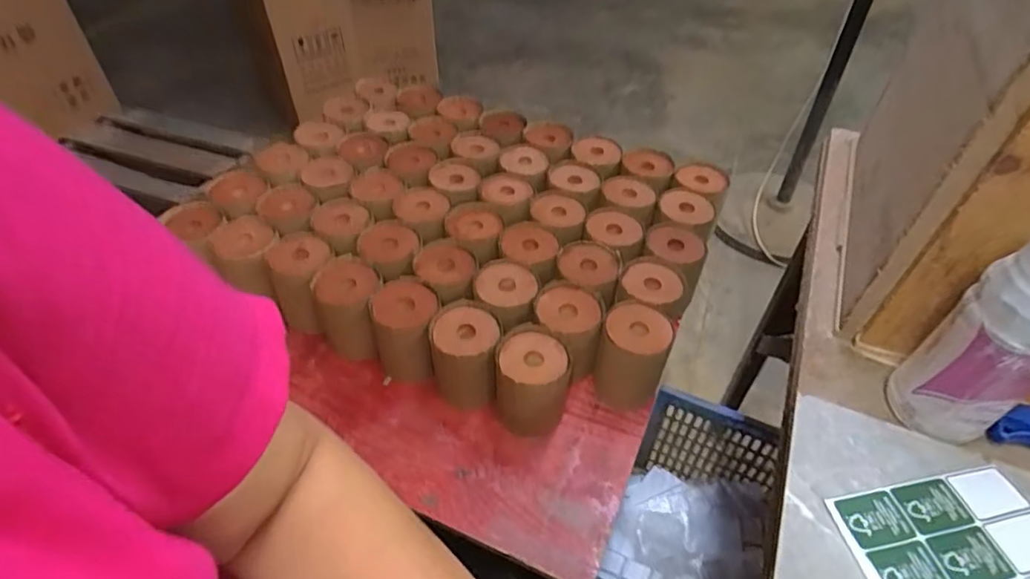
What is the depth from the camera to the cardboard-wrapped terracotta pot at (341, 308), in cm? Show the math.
Opposite edges: (348, 257), (348, 359)
Physical size parallel to the image plane ~ 13.4 cm
Apparent size = 359 - 257 = 102 px
Focal length ~ 580 px
Distance = focal length * physical size / apparent size = 580 * 13.4 / 102 = 76.2 cm
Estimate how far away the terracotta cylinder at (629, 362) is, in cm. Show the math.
Opposite edges: (647, 305), (613, 408)
Physical size parallel to the image plane ~ 13.4 cm
Apparent size = sqrt((647 - 613)**2 + (408 - 305)**2) = 108 px
Distance = focal length * physical size / apparent size = 580 * 13.4 / 108 = 72.0 cm
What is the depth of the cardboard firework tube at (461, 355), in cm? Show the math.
Opposite edges: (465, 301), (465, 408)
Physical size parallel to the image plane ~ 13.2 cm
Apparent size = 408 - 301 = 107 px
Distance = focal length * physical size / apparent size = 580 * 13.2 / 107 = 71.6 cm
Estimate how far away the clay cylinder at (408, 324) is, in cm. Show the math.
Opposite edges: (404, 279), (404, 381)
Physical size parallel to the image plane ~ 13.1 cm
Apparent size = 381 - 279 = 102 px
Distance = focal length * physical size / apparent size = 580 * 13.1 / 102 = 74.5 cm
